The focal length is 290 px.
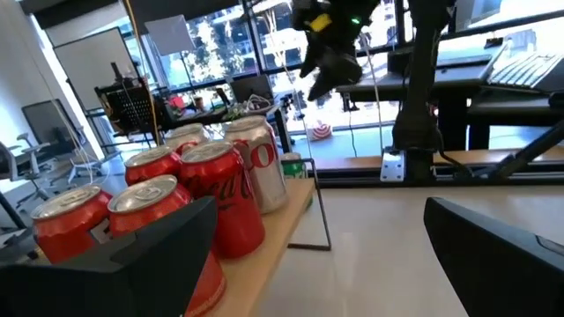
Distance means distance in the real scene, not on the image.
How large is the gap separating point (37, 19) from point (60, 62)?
68.1cm

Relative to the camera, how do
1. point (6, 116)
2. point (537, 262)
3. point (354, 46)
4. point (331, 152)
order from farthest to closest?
point (6, 116), point (331, 152), point (354, 46), point (537, 262)

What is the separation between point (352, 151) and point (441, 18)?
243.5 centimetres

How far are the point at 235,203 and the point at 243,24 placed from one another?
3.340 metres

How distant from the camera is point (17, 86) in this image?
12.214 feet

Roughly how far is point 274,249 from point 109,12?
4.280 metres

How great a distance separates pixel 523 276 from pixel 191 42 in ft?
12.087

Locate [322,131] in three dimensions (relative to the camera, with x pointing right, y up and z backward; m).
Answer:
(0.437, 0.348, -3.344)

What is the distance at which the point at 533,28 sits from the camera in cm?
271.5

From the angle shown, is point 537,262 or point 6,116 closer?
point 537,262

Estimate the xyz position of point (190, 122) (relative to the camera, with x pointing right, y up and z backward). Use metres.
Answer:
(-0.792, 0.326, -2.406)

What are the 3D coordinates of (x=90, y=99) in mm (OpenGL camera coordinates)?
(-2574, 826, -3745)

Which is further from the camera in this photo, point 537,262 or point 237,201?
point 237,201

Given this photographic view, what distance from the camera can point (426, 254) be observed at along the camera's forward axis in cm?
45.0

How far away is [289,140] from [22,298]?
243.8 centimetres

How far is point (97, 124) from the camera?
3.892 meters

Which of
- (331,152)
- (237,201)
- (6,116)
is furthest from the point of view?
(6,116)

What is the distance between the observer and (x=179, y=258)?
80 mm

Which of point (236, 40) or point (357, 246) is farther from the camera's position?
point (236, 40)

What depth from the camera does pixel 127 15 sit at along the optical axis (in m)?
3.453

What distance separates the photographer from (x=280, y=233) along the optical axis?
34.2 cm

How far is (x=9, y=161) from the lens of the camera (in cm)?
300.7

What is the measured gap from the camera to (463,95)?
0.827m
